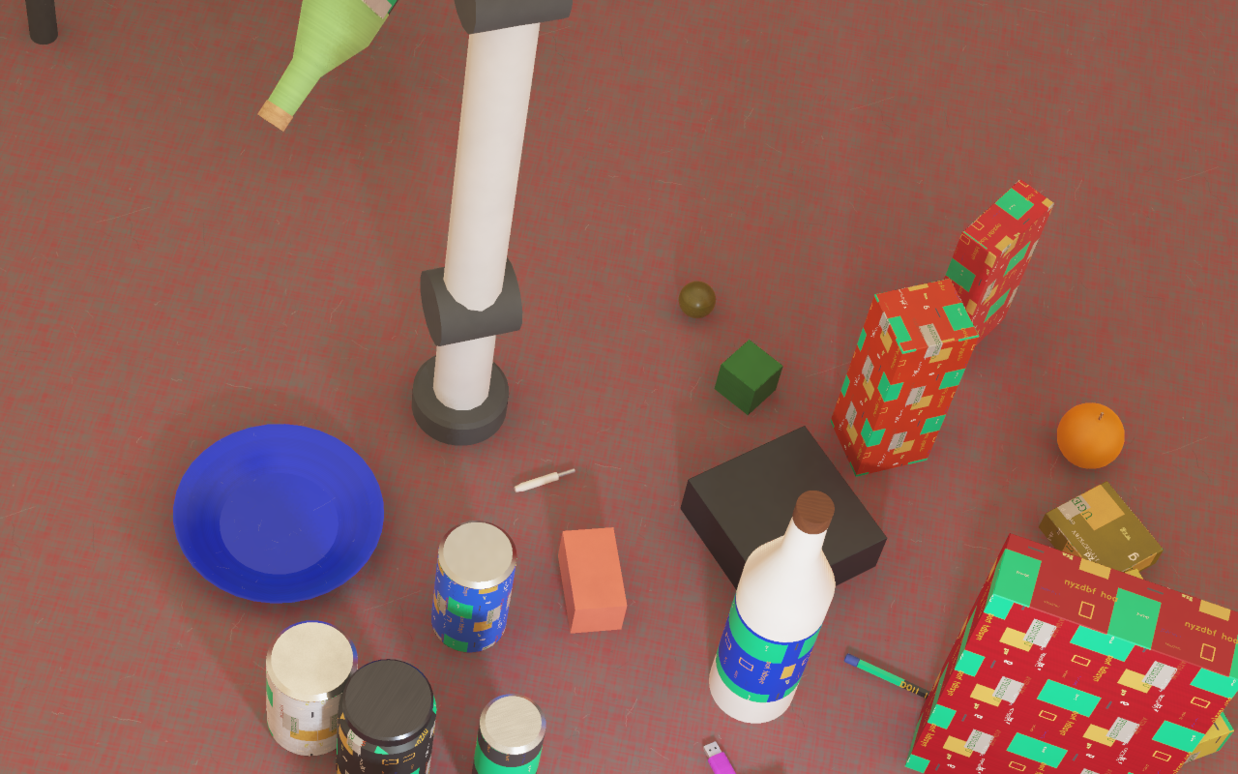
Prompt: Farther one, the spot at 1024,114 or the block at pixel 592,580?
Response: The spot at 1024,114.

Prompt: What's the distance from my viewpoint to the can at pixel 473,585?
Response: About 1.94 m.

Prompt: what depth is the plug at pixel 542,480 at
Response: About 2.14 m.

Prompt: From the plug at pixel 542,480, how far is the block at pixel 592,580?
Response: About 0.13 m.

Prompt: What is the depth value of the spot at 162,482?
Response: About 2.10 m.

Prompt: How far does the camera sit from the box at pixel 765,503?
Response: About 2.10 m.

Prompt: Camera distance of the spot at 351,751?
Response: About 1.88 m.

